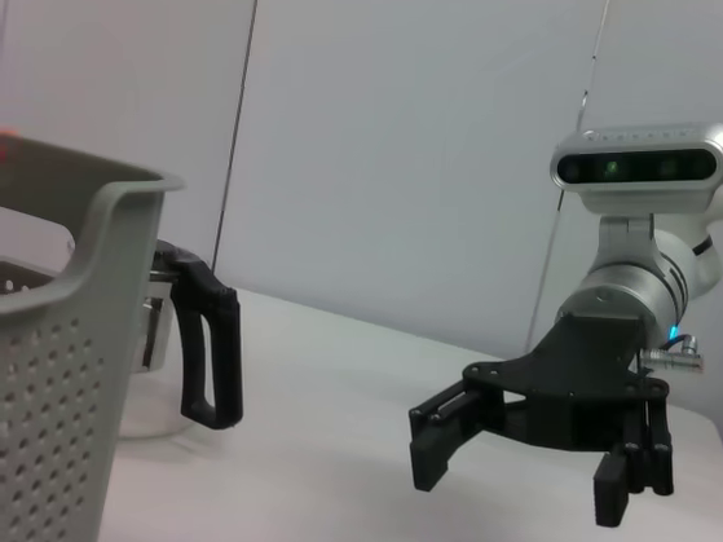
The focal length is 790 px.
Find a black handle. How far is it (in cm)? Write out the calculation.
Pixel: (199, 295)
Endpoints: (198, 259), (218, 428)
Span in pixels = √((218 − 198)² + (428 − 259)²) = 170 px
True span ≈ 11.1 cm
Depth = focal length × true span ÷ span in pixels = 790 × 11.1 ÷ 170 = 51.6 cm
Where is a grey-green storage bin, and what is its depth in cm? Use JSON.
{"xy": [67, 325], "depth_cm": 29.4}
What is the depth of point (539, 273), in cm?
88.9
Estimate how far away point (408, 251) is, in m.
0.914
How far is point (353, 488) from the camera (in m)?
0.512
